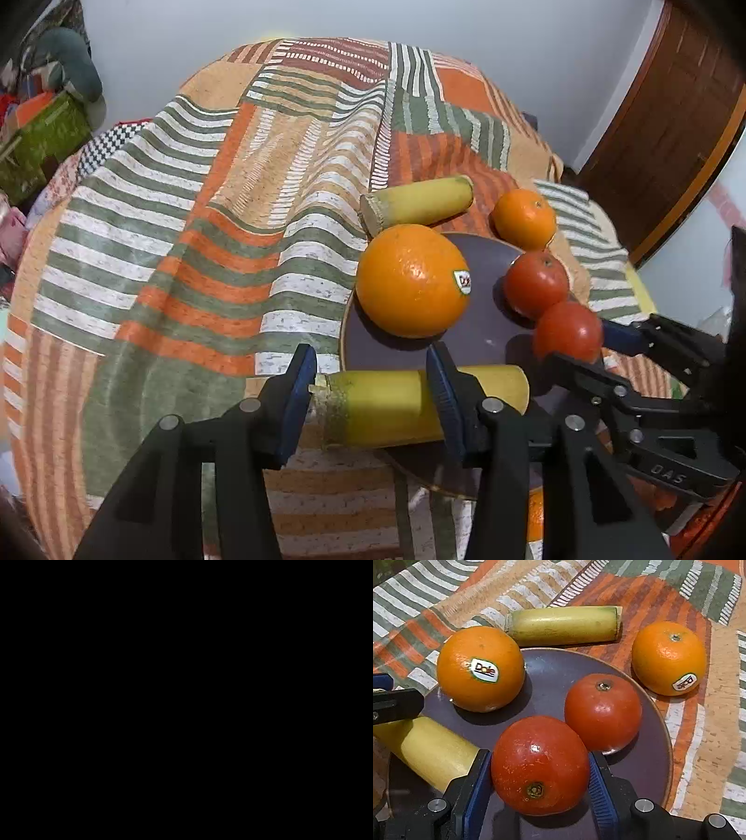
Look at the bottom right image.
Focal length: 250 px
Does the smooth tomato at (540, 764) surpass 0.02 meters in width? Reply YES or NO.
YES

Please determine how far apart the plate at (546, 666) and the smooth tomato at (540, 764) are. Tell me briefly.
Best guess: 0.124 meters.

Need the farther of the smooth tomato at (540, 764) and the plate at (546, 666) from the camera. Tell me briefly.
The plate is farther.

